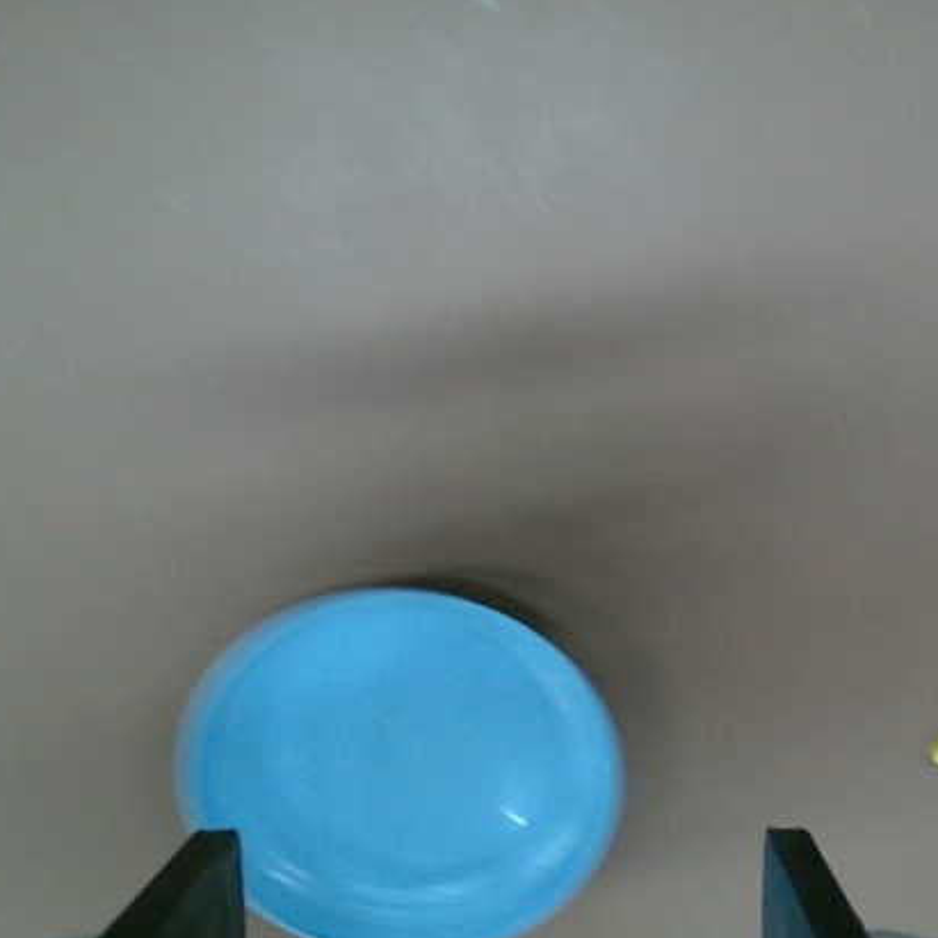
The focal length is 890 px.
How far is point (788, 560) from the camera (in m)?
0.413
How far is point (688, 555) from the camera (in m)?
0.409
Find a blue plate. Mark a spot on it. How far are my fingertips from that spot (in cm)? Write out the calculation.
Where the fingertips would meet: pixel (505, 848), depth ≈ 16.4 cm
Blue plate: pixel (409, 761), depth ≈ 42.5 cm
Forward = object depth - fingertip depth = 42.5 - 16.4 = 26.1 cm
Right of the fingertips ≈ -6.3 cm
Down from the fingertips ≈ 5.6 cm
Total distance = √(forward² + right² + down²) = √(26.1² + (-6.3)² + 5.6²) = 27.4 cm
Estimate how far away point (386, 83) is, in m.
0.343
